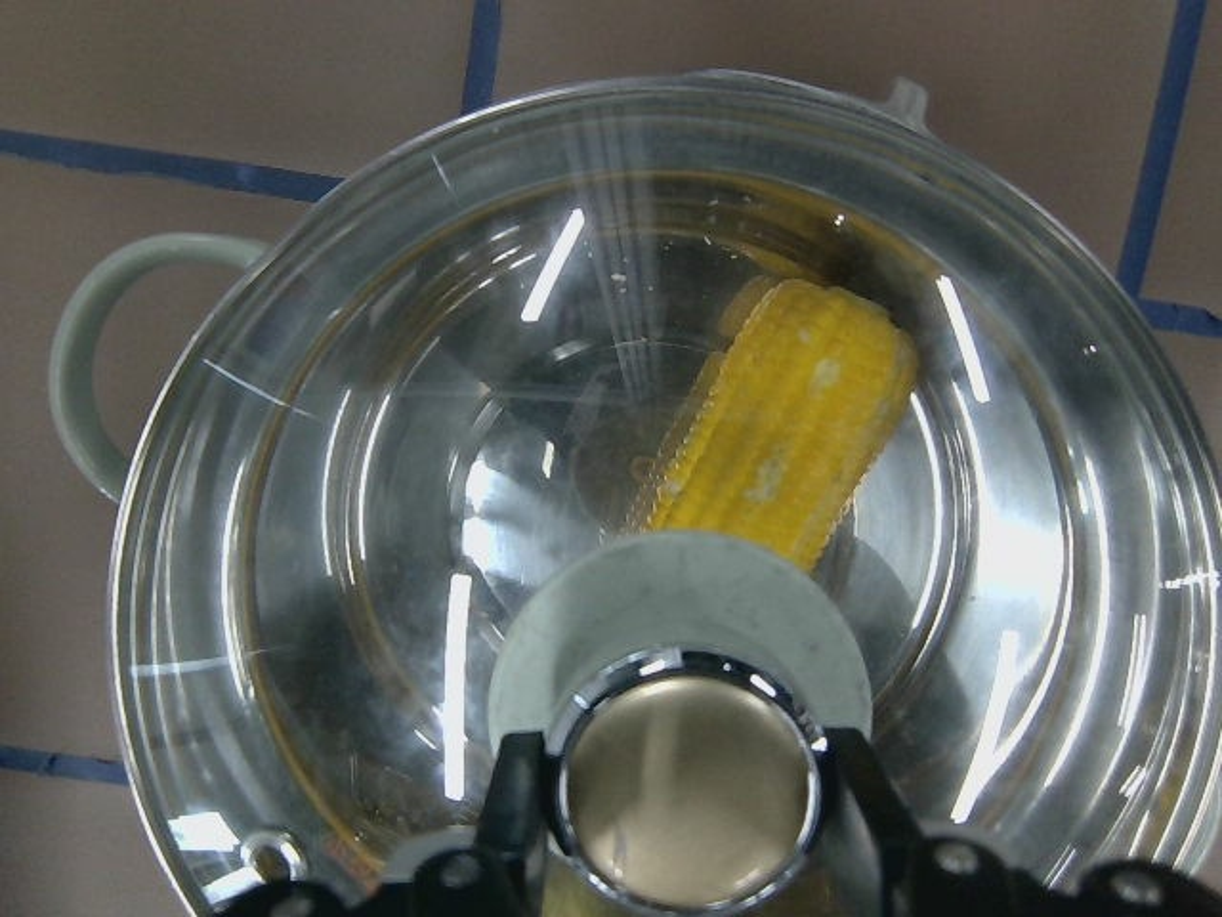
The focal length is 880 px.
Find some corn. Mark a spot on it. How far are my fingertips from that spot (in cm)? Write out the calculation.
Where the fingertips would meet: at (682, 784), depth ~ 16.0 cm
Corn: at (808, 390), depth ~ 23.3 cm
Ahead = object depth - fingertip depth = 23.3 - 16.0 = 7.3 cm
Right of the fingertips ~ 3.8 cm
Down from the fingertips ~ -7.6 cm
Total distance = sqrt(ahead**2 + right**2 + down**2) = sqrt(7.3**2 + 3.8**2 + (-7.6)**2) = 11.2 cm
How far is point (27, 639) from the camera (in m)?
0.344
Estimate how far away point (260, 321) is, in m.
0.193
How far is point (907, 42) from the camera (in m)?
0.304
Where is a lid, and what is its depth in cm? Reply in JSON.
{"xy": [426, 405], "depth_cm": 27.5}
